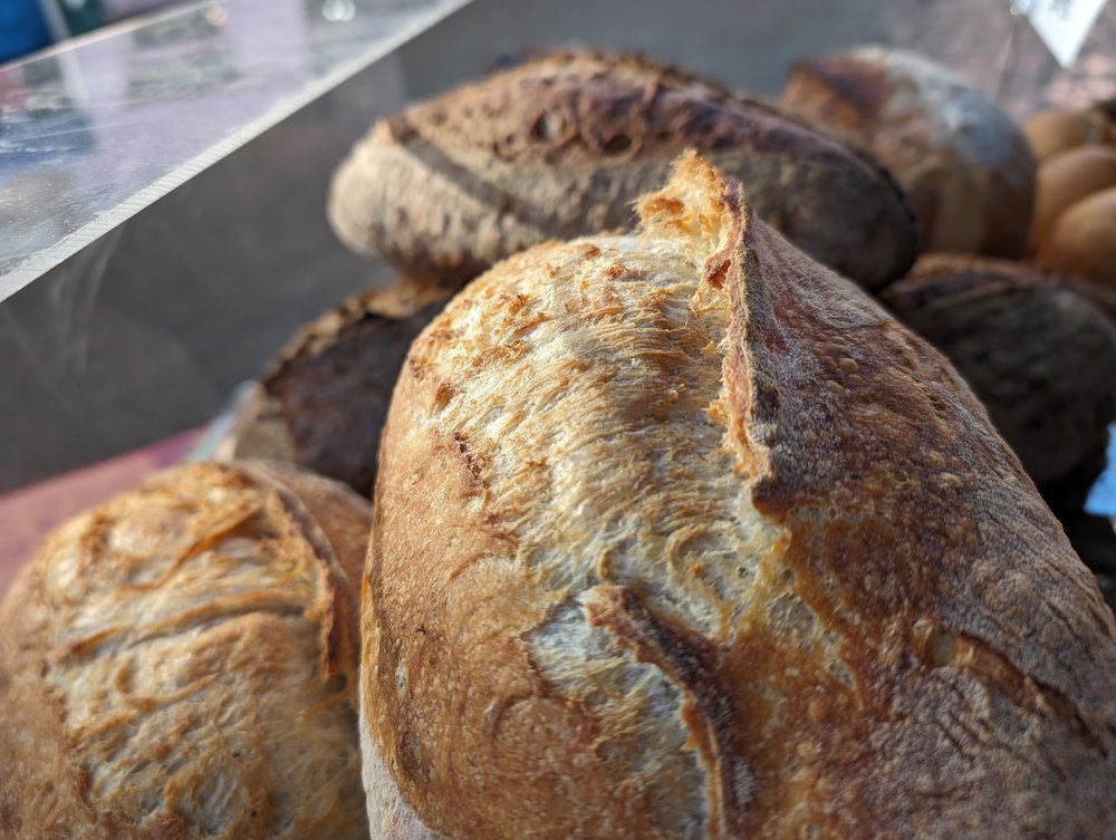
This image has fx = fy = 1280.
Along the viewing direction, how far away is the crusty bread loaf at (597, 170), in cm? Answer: 58.8 cm
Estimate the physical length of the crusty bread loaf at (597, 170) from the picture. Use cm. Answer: 26.0 cm
